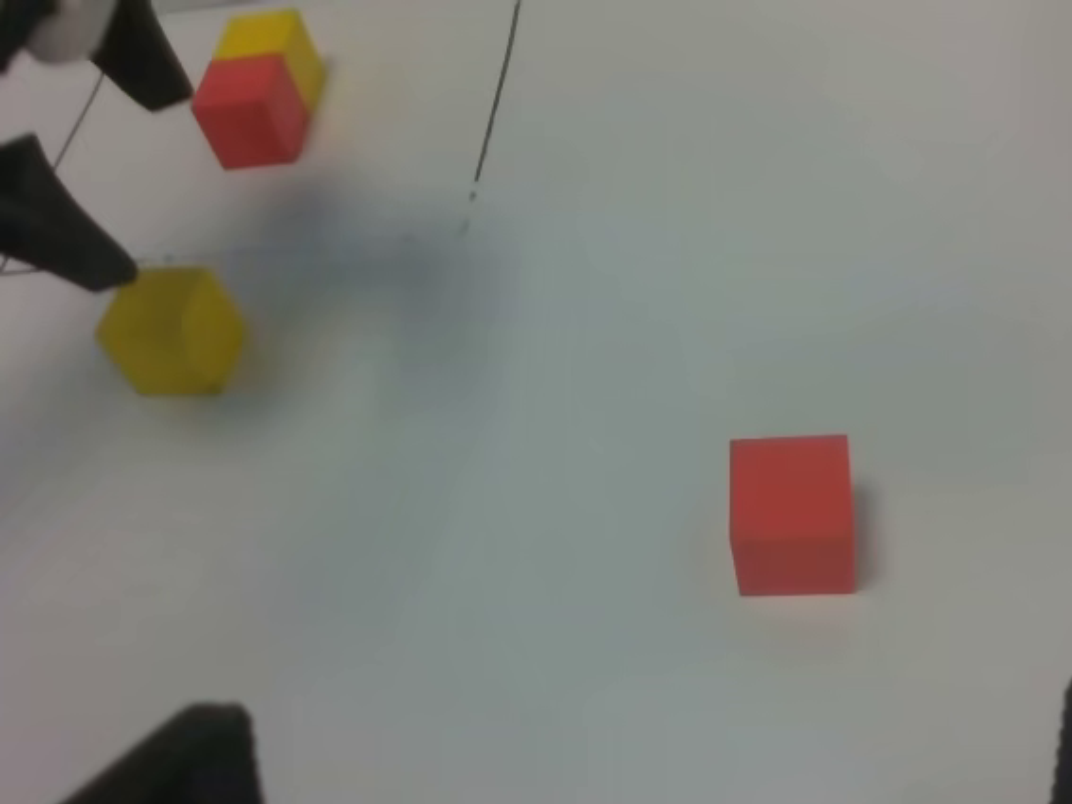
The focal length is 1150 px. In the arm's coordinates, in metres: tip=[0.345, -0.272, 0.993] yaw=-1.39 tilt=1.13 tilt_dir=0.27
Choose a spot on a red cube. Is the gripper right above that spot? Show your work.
Red cube: pixel (791, 513)
Spot straight below the gripper: below the image
Offset right in the image ~ 0.028 m
Offset up in the image ~ 0.175 m
Image right, in the arm's axes = (cos(yaw), sin(yaw)) = (cos(-1.39), sin(-1.39)) = (0.180, -0.984)
Image up, in the arm's axes = (-sin(yaw), cos(yaw)) = (0.984, 0.180)
Move = offset right * image right + offset up * image up = 0.028 * (0.180, -0.984) + 0.175 * (0.984, 0.180) = (0.177, 0.004) m
Target = tip + move = (0.345, -0.272) + (0.177, 0.004) = (0.522, -0.268) m
Length of the move = sqrt(0.177**2 + 0.004**2) = 0.177 m
Lined up (within 0.02 m)? 0.177 >= 0.02, so no
